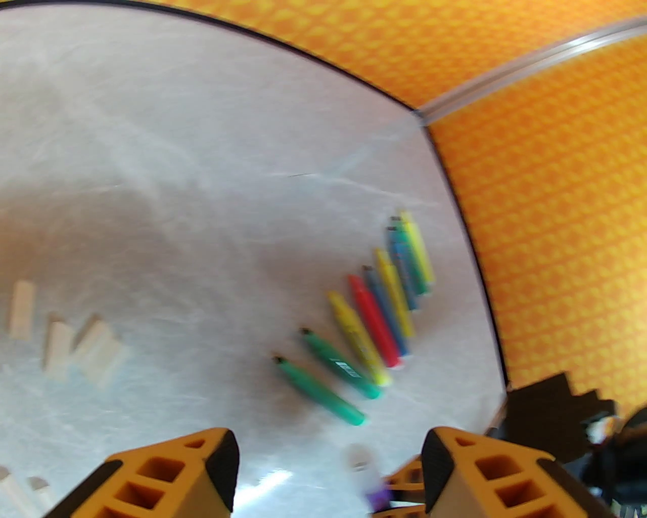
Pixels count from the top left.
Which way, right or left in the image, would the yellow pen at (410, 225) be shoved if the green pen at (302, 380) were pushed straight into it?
Right.
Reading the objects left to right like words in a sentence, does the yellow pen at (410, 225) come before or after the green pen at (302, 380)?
After.
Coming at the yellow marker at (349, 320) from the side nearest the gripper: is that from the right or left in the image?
Left.
